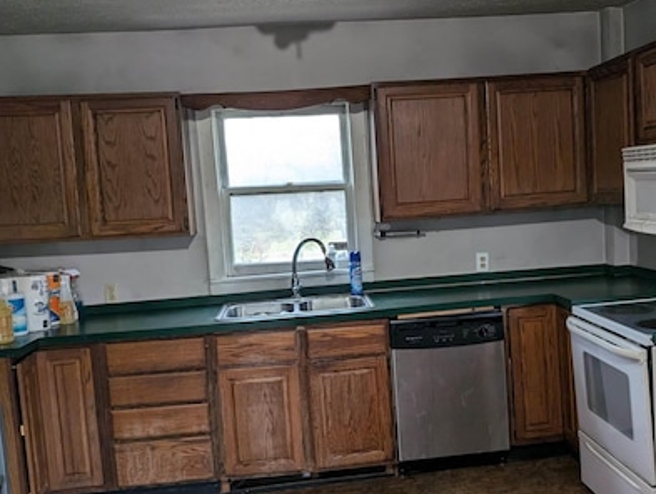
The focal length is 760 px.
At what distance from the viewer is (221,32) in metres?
4.20

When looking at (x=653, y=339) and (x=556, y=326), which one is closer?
(x=653, y=339)

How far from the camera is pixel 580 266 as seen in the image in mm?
4431

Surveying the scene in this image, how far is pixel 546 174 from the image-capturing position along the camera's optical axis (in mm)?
4051

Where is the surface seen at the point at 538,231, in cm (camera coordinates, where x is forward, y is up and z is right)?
(441, 9, 124)

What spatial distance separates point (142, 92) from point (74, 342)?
135cm

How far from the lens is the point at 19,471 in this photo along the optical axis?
3.41 meters

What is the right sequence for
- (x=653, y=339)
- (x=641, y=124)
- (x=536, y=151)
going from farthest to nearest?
(x=536, y=151)
(x=641, y=124)
(x=653, y=339)

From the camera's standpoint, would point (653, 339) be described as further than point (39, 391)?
No

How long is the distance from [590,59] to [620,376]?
2.11 m

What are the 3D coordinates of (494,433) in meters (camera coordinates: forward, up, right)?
(3.81, -0.95, 0.85)

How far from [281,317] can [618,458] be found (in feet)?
5.46

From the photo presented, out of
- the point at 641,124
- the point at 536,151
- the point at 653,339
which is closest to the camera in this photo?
the point at 653,339

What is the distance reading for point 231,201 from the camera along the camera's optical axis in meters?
4.32

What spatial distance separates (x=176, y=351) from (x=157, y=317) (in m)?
0.34

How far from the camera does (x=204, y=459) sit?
375cm

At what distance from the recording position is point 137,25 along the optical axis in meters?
4.04

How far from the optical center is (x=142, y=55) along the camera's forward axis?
4.21 m

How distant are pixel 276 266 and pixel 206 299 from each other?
432 millimetres

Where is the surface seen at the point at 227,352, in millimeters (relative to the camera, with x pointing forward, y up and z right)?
(3720, -517, -484)

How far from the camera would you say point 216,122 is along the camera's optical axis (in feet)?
14.0

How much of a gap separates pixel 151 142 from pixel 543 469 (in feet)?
8.55

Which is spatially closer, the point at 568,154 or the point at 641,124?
the point at 641,124
